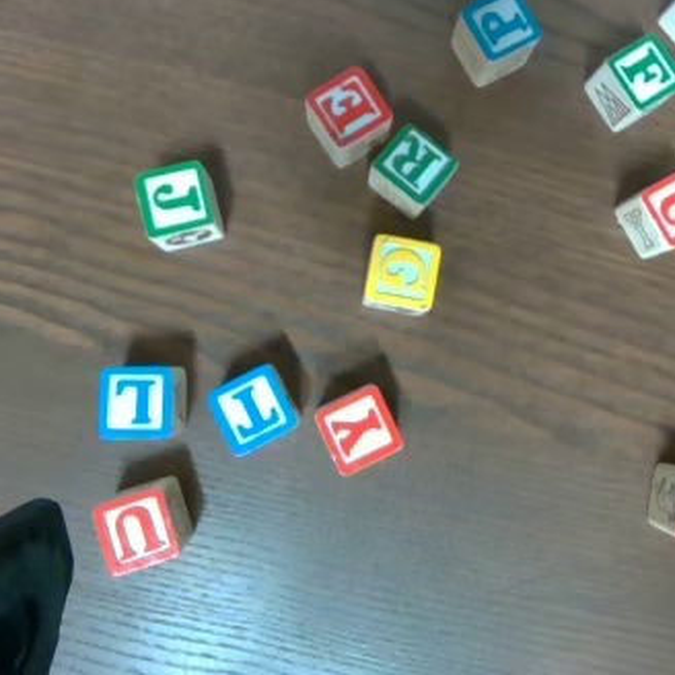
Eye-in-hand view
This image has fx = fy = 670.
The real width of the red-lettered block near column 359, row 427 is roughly 3.0 centimetres.
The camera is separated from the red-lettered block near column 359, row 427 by 28.7 centimetres.
